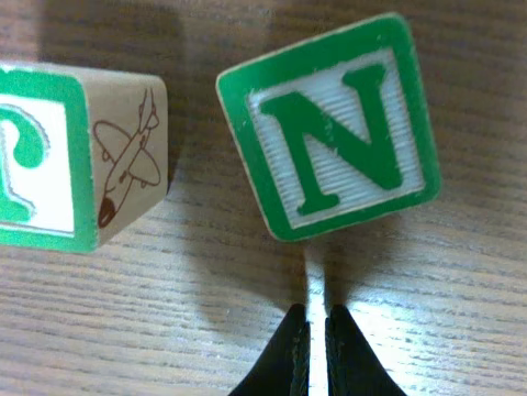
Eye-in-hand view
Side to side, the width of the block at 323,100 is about 3.0 centimetres.
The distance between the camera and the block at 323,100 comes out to 5.4 centimetres.
